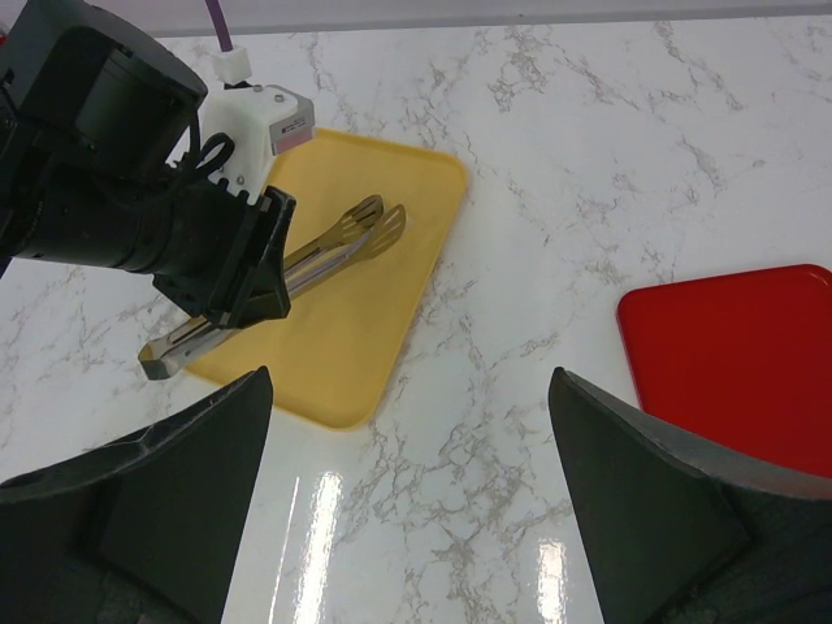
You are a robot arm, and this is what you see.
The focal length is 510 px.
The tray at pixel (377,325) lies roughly 13.3 inches from the fingertips.
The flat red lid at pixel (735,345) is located 15.2 inches from the end effector's fingertips.
